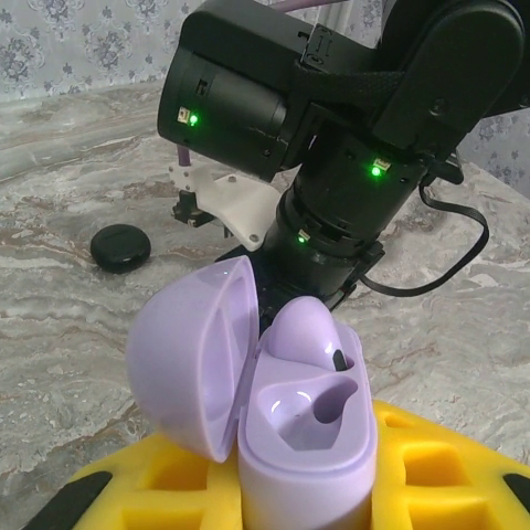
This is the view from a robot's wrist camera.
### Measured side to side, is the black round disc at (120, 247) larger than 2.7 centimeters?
Yes.

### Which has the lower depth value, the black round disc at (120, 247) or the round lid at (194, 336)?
round lid

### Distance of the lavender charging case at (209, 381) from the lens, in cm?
6.1

